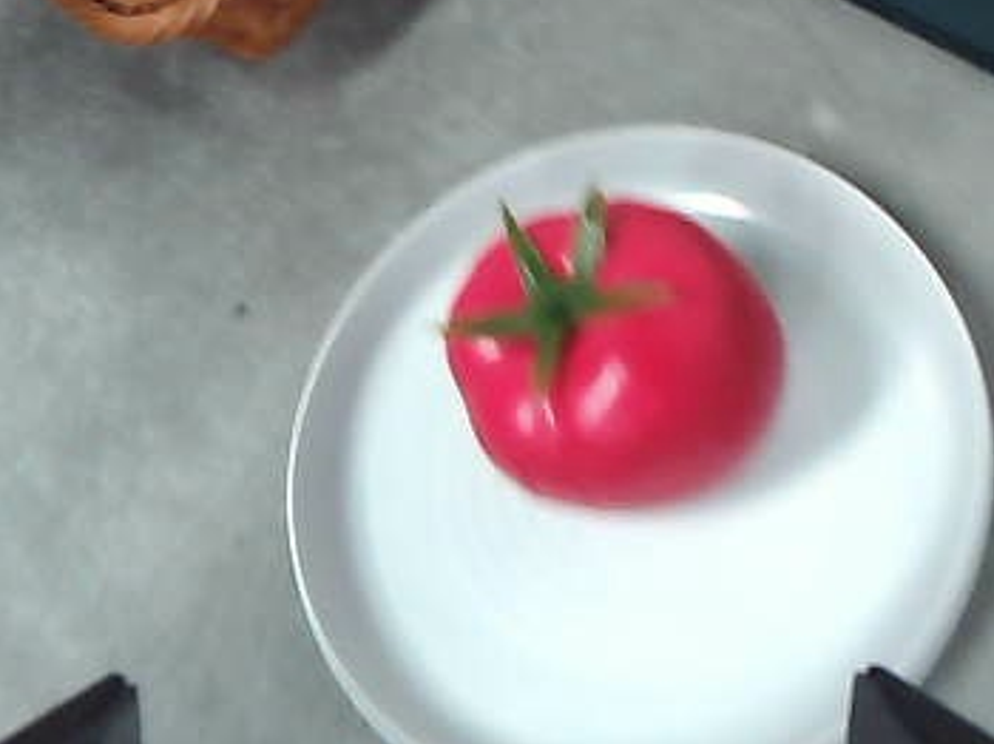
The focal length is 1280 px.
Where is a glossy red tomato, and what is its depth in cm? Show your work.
Location: (614, 339)
Edges: (453, 313), (776, 394)
Size in the image = sqrt((776 - 453)^2 + (394 - 313)^2) = 333 px
Real size: about 7.9 cm
Depth = focal length * real size / size in the image = 1280 * 7.9 / 333 = 30.4 cm
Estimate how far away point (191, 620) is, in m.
0.378
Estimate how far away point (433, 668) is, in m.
0.342
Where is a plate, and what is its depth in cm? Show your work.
Location: (594, 671)
Edges: (382, 734), (892, 224)
Size in the image = sqrt((892 - 382)^2 + (734 - 224)^2) = 721 px
Real size: about 18.5 cm
Depth = focal length * real size / size in the image = 1280 * 18.5 / 721 = 32.8 cm
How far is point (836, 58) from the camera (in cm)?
36.9
